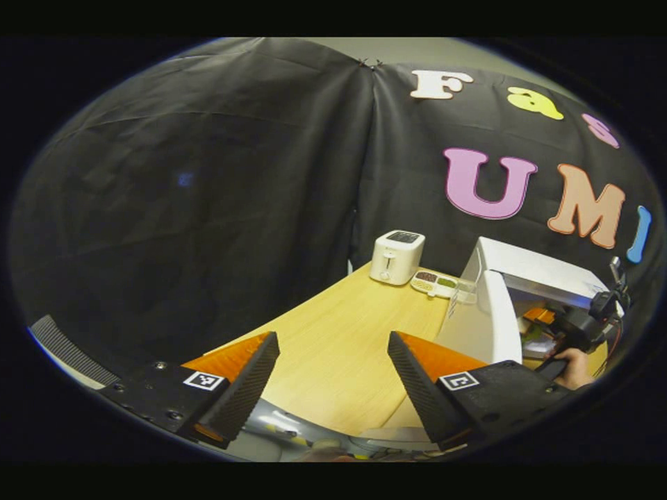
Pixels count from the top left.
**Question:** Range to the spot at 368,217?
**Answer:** approximately 83.4 centimeters

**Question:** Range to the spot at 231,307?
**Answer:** approximately 59.2 centimeters

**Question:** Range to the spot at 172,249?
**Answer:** approximately 42.2 centimeters

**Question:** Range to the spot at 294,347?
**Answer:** approximately 35.7 centimeters

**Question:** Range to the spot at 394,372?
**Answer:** approximately 31.5 centimeters

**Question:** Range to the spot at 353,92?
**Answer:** approximately 63.8 centimeters

